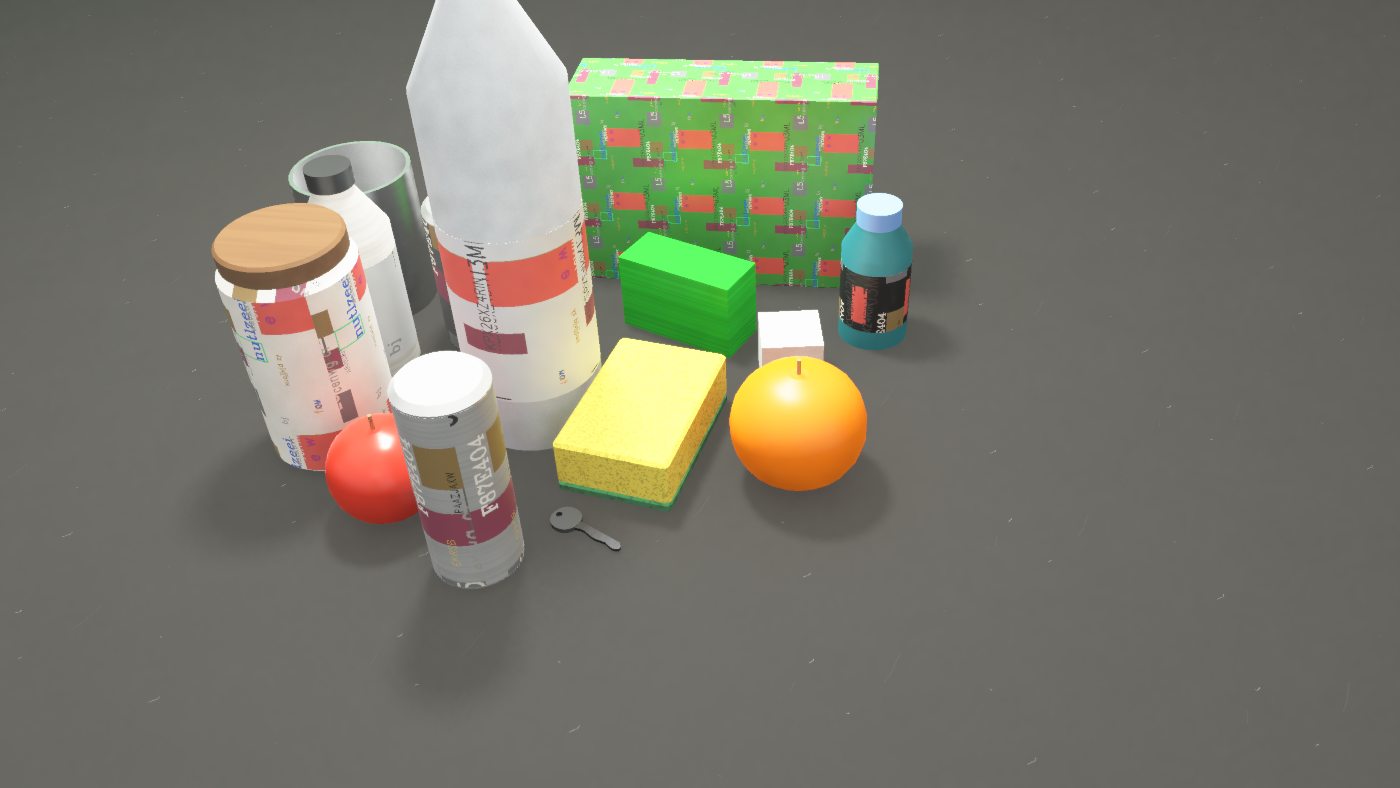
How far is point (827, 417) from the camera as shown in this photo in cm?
66.7

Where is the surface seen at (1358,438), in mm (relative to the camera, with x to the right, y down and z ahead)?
(411, 28, 731)

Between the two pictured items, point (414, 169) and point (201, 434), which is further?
point (414, 169)

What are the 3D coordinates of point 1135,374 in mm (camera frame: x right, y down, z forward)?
(294, -13, 789)

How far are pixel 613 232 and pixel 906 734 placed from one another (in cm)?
45.1

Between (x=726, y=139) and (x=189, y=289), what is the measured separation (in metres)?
0.442

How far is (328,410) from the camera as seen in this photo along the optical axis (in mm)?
711

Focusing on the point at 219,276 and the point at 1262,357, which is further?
the point at 1262,357

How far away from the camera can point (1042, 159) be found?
102.9 cm

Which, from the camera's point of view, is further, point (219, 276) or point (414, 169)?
point (414, 169)

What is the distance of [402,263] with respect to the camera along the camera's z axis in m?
0.852

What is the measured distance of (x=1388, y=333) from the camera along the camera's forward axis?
81.3cm

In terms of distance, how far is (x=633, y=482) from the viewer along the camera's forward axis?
697mm

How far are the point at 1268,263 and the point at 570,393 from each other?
21.38 inches

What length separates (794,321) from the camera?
78.4cm

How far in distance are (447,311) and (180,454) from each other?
0.647ft

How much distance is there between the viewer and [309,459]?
0.733 meters

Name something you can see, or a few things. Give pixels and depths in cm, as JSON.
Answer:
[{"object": "can", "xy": [458, 467], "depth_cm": 60.2}, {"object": "block", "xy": [689, 293], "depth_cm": 80.7}]
